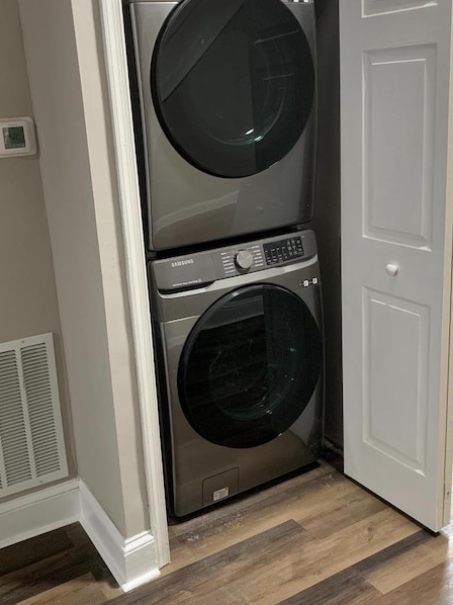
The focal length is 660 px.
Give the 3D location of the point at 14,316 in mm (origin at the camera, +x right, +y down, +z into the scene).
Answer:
(-672, 43, 2088)

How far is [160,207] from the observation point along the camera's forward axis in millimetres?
1911

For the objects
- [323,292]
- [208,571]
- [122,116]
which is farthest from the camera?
[323,292]

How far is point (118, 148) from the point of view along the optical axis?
166cm

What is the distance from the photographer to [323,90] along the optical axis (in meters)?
2.30

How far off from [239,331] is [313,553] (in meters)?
0.73

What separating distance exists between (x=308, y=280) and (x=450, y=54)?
2.83ft

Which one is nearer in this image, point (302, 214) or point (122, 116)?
point (122, 116)

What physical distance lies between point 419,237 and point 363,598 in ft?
3.40

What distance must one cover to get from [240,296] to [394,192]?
57 centimetres

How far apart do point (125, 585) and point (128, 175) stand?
1.21 metres

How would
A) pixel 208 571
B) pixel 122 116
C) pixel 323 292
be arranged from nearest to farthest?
pixel 122 116
pixel 208 571
pixel 323 292

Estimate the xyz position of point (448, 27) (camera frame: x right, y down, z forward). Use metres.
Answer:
(0.57, -0.70, 1.68)

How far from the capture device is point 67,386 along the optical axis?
2.23 metres

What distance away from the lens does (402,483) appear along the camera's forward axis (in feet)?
7.26

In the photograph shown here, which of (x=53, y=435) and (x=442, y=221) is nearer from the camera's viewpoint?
(x=442, y=221)

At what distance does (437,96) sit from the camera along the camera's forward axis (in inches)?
69.3

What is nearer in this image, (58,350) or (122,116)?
(122,116)

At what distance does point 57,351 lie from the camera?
2.18 meters

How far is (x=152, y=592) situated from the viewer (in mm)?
1986

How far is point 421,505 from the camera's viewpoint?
2.16m

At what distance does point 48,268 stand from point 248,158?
727 millimetres

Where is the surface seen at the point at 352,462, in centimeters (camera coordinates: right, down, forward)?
(45, 57, 242)
